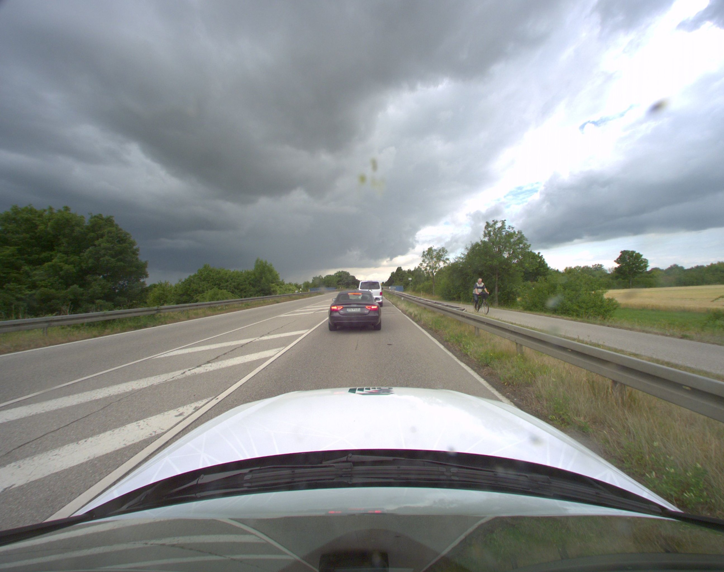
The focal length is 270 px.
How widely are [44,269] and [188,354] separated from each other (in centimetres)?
2144

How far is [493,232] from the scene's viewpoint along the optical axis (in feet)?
60.1

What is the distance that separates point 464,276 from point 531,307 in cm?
824

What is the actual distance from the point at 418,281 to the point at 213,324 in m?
39.2

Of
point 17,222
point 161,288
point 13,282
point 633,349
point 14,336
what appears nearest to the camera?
point 633,349

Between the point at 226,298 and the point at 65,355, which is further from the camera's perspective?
the point at 226,298

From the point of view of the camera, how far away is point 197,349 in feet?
22.1

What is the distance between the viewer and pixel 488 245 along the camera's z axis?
1779 centimetres

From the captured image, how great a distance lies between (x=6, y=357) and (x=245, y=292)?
25.3 metres

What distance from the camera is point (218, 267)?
110 ft

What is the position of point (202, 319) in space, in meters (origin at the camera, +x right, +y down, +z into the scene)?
(-8.25, 1.75, 13.58)

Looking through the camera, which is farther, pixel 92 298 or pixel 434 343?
pixel 92 298

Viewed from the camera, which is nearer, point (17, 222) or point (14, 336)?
point (14, 336)

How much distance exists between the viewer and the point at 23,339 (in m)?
7.62

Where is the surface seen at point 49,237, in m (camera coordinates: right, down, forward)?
(-22.52, -3.31, 19.24)

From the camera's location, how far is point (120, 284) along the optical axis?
22.8m

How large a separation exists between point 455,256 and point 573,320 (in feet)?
42.6

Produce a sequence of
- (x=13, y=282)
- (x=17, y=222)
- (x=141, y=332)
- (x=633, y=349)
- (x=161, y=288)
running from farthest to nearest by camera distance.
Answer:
(x=161, y=288) > (x=17, y=222) > (x=13, y=282) > (x=141, y=332) > (x=633, y=349)

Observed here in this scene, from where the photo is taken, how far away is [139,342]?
7892mm

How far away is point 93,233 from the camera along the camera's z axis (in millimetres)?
20092

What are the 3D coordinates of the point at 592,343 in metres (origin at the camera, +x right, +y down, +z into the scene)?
(5.60, 1.45, 6.72)

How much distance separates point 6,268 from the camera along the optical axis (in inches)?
705

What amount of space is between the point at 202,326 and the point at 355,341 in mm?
7221
